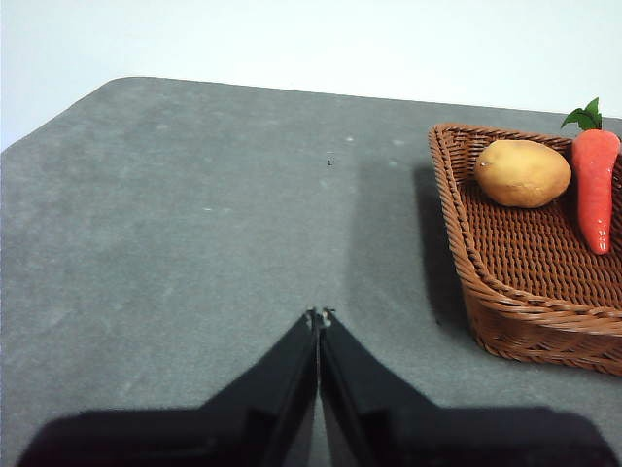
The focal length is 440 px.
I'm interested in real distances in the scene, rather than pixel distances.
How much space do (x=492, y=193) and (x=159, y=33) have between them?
1.832 ft

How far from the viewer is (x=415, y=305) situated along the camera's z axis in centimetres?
31.0

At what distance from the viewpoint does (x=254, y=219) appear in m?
0.386

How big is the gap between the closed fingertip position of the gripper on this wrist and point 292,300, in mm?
173

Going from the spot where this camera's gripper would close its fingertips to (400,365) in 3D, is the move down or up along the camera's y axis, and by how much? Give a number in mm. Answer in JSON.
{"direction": "down", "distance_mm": 52}

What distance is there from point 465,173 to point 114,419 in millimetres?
448

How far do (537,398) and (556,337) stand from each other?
38mm

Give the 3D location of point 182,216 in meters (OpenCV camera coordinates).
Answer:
(-0.116, -0.015, 0.378)

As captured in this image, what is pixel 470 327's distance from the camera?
289 millimetres

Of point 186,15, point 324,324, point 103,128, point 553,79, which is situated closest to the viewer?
point 324,324

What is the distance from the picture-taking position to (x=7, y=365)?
0.241 m

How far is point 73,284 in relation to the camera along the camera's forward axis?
11.69 inches

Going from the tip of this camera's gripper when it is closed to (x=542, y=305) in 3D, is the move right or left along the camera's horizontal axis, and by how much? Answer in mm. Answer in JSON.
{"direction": "right", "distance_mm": 115}

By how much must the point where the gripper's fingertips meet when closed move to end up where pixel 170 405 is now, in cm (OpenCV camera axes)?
(-7.6, 6.2, 9.7)

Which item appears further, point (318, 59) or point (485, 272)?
point (318, 59)

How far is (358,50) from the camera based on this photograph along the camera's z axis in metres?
0.689

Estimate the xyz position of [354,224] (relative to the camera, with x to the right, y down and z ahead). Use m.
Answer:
(0.032, -0.009, 0.393)

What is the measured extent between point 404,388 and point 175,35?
2.378 feet

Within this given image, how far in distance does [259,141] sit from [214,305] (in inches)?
11.23

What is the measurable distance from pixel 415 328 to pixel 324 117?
41.0 centimetres

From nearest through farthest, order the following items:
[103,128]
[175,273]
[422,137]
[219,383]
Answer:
[219,383]
[175,273]
[103,128]
[422,137]

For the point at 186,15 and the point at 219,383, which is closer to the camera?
the point at 219,383

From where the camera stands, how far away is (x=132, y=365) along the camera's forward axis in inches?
9.76

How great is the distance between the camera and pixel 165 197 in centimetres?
40.1

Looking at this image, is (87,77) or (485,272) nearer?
(485,272)

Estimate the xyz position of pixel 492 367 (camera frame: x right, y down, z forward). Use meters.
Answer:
(0.106, 0.081, 0.270)

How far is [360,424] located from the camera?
72 millimetres
